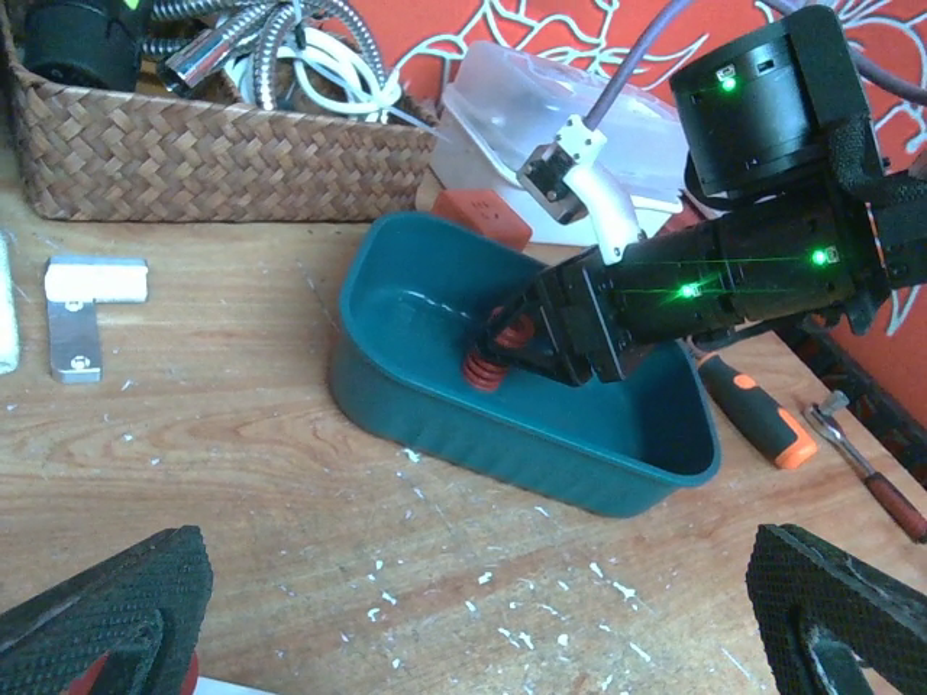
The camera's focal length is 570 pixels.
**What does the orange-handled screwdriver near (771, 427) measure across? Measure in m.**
0.037 m

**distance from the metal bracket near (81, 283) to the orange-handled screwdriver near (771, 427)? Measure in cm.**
49.5 cm

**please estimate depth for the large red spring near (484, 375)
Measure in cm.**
37.3 cm

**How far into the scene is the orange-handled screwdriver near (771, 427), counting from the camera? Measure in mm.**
467 mm

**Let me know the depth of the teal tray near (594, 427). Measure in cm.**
40.7 cm

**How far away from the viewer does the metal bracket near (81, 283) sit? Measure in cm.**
29.2 cm

